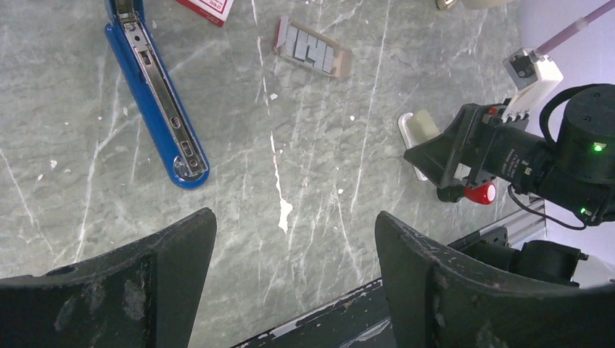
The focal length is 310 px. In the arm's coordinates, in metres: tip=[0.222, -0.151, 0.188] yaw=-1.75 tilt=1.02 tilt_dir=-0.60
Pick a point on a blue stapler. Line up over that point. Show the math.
Blue stapler: at (154, 93)
Spot straight below the gripper: (197, 193)
Gap right in the image ~ -0.043 m
Gap up in the image ~ 0.084 m
Image right, in the arm's axes = (cos(yaw), sin(yaw)) = (cos(-1.75), sin(-1.75)) = (-0.178, -0.984)
Image up, in the arm's axes = (-sin(yaw), cos(yaw)) = (0.984, -0.178)
Move = gap right * image right + gap up * image up = -0.043 * (-0.178, -0.984) + 0.084 * (0.984, -0.178) = (0.090, 0.027) m
New position = tip + move = (0.222, -0.151) + (0.090, 0.027) = (0.312, -0.124) m
Distance to move = sqrt(0.090**2 + 0.027**2) = 0.094 m
Already lined up (within 0.02 m)? 0.094 >= 0.02, so no
